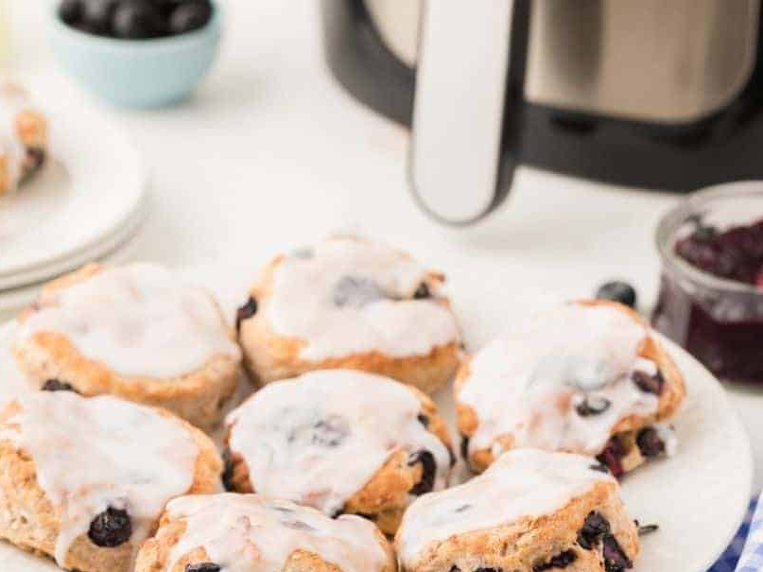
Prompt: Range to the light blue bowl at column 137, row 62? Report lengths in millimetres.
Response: 1064 mm

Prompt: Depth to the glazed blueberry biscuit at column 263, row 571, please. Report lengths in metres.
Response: 0.662 m

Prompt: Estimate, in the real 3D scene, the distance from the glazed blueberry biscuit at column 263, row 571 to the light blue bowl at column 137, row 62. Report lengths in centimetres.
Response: 45.2 cm

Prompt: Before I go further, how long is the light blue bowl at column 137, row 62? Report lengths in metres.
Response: 0.068 m

